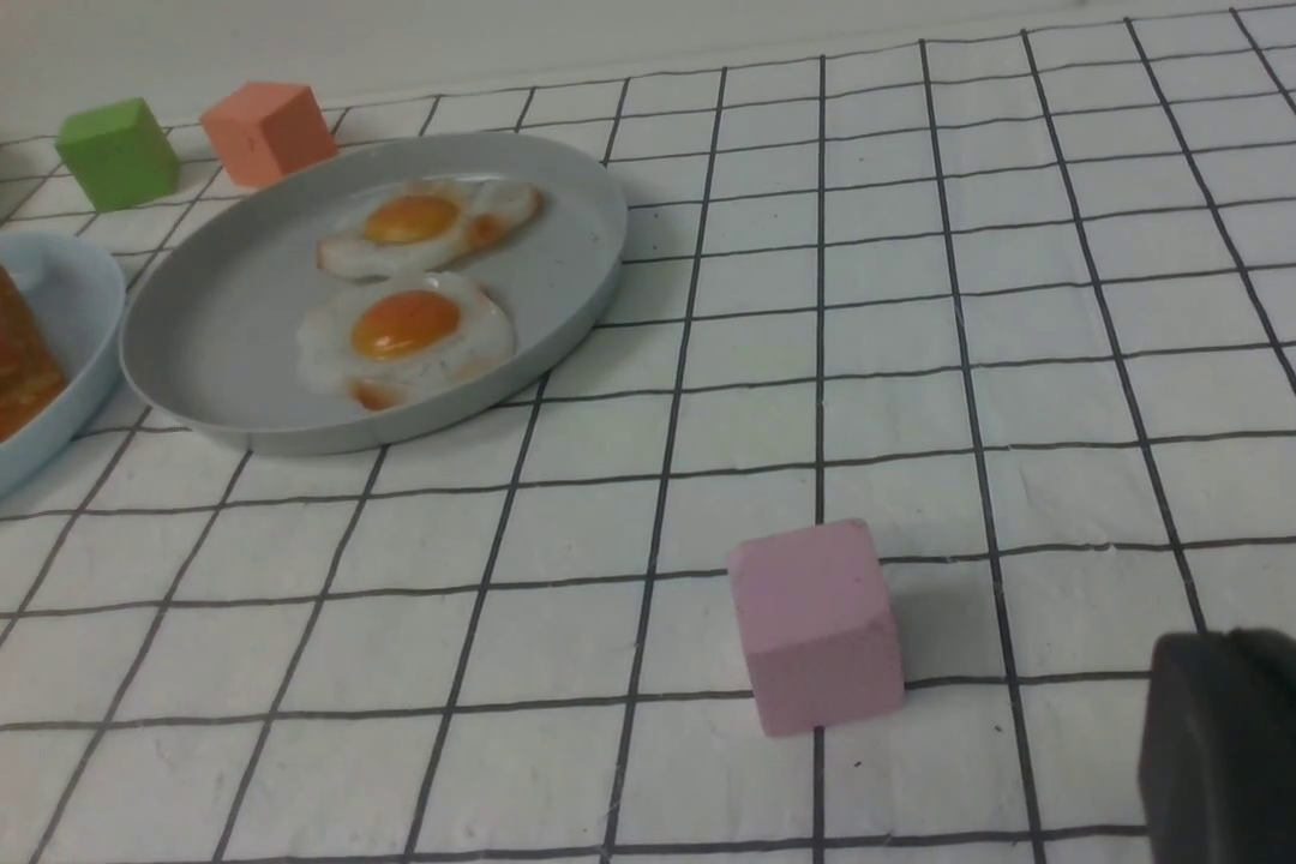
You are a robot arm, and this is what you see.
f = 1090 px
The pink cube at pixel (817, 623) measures 1.4in across.
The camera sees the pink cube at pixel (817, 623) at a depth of 9.6in.
